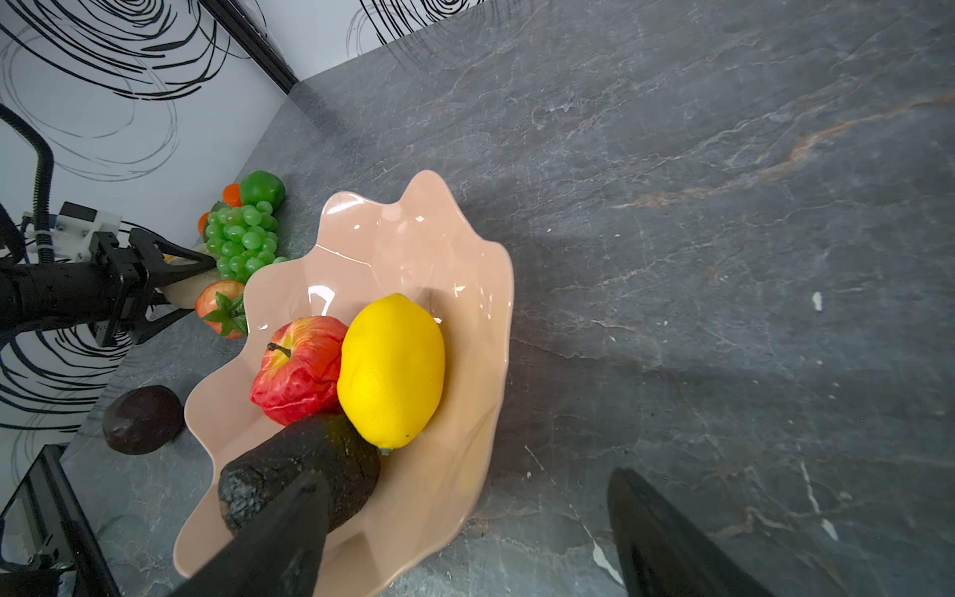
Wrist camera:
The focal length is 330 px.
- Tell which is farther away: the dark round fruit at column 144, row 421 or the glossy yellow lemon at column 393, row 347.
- The dark round fruit.
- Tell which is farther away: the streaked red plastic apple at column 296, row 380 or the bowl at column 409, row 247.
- The bowl.
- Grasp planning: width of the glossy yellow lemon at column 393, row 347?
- 2.3 inches.
